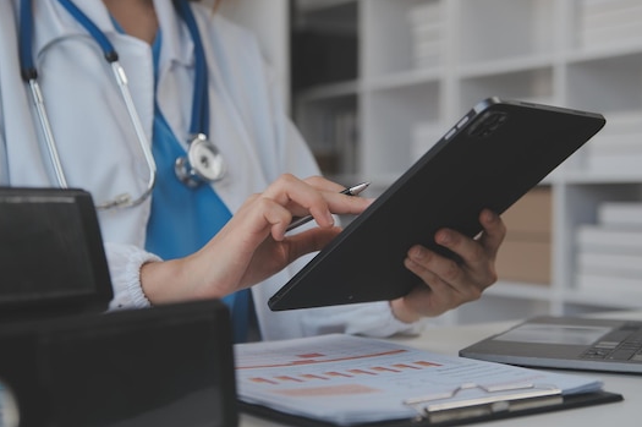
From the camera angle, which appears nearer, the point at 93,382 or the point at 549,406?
the point at 93,382

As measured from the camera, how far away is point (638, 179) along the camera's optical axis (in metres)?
2.38

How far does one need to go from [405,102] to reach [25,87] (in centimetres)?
235

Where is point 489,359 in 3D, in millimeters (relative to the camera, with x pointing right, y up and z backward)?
(171, -148, -863)

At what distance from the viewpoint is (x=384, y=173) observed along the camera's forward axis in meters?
3.33

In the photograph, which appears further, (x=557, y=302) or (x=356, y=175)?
(x=356, y=175)

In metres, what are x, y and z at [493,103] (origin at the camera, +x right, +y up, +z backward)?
(0.14, 0.09, -0.68)

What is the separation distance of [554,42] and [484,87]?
0.91 ft

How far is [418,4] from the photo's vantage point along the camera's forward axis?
3413 mm

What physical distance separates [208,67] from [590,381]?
35.7 inches

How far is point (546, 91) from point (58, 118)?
2.16m

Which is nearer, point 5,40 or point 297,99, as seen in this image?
point 5,40

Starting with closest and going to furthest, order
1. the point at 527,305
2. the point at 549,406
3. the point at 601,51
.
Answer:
the point at 549,406
the point at 601,51
the point at 527,305

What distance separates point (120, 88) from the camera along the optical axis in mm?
1257

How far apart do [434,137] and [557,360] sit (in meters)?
2.15

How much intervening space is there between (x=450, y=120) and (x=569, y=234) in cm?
59

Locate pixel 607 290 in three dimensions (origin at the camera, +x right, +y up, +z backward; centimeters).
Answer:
(84, -23, -249)

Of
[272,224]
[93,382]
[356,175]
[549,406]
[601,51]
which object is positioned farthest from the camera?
[356,175]

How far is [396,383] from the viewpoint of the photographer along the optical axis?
67 centimetres

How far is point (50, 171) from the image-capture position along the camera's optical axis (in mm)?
1155

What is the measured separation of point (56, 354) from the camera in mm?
409

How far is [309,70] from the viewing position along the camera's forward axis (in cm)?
361

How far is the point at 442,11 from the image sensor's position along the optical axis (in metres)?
3.04
